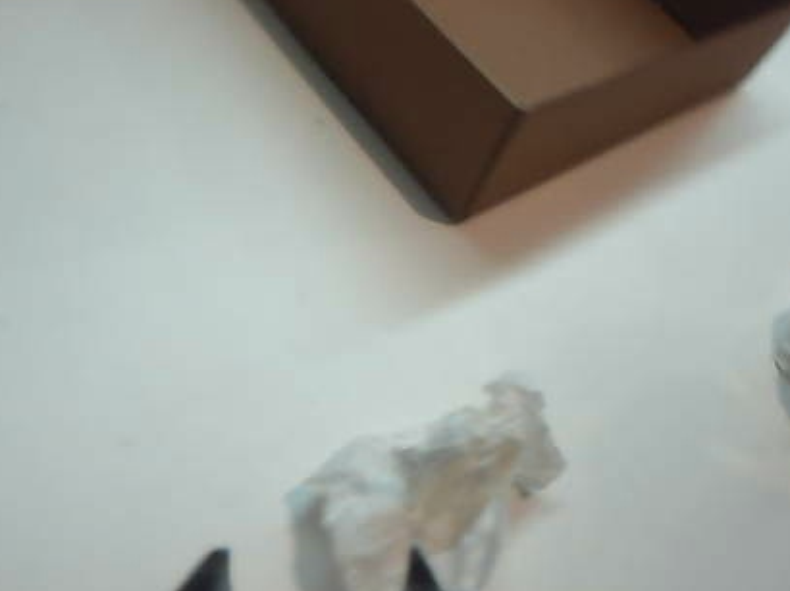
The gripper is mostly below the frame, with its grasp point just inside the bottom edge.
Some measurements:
What is the forward (approach-axis) distance from the jaw tips to the wad?
Approximately 10.9 cm

Does aligning the hand with the wad involve moving right?
Yes

